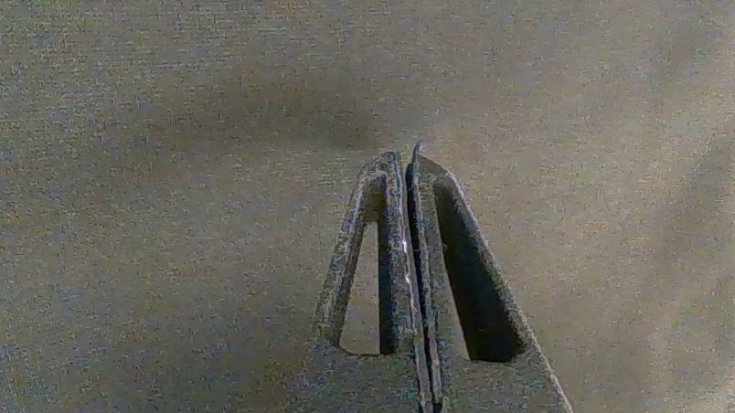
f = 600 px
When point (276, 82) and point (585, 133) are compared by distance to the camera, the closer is point (276, 82).
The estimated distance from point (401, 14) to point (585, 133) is 0.07 m.
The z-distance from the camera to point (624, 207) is 0.18 m.
